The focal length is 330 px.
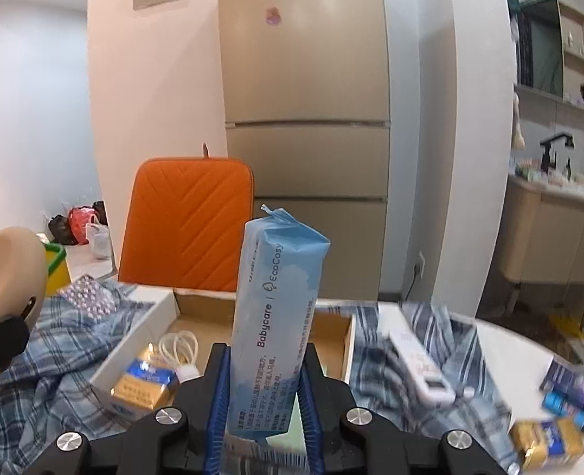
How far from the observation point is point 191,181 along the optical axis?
0.676 meters

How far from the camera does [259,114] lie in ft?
3.230

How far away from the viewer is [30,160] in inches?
87.96

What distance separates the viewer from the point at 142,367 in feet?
1.022

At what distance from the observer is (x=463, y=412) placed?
0.833ft

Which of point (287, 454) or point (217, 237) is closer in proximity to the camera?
point (287, 454)

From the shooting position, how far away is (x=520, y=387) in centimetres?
30.2

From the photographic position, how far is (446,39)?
3.158ft

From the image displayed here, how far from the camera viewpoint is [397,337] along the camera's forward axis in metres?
0.383

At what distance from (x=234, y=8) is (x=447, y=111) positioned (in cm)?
80.6

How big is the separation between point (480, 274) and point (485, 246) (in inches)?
4.73

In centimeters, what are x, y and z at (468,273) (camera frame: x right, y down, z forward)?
(70.7, 13.0, 119.0)

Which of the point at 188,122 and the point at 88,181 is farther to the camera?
the point at 88,181

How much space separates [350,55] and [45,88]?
2914 millimetres

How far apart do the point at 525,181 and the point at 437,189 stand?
36.8cm

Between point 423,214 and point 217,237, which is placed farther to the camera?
point 423,214

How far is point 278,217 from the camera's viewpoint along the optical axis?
0.323ft

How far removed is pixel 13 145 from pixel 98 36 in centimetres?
151.7

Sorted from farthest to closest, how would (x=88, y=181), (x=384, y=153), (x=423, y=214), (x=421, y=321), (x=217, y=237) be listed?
(x=88, y=181), (x=423, y=214), (x=384, y=153), (x=217, y=237), (x=421, y=321)

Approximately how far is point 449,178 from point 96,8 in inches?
75.65

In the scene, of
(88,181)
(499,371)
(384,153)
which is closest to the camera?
(499,371)

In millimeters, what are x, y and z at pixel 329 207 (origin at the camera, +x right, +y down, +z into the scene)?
(123, -97, 1074)

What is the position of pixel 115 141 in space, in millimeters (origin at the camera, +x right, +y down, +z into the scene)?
(-934, -535, 1561)
